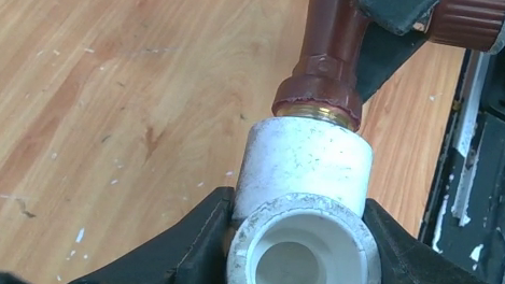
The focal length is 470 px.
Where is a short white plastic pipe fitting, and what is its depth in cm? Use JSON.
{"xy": [305, 255], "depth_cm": 10.5}
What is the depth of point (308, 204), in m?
0.102
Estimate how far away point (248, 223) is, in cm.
10.0
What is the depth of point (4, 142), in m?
0.285
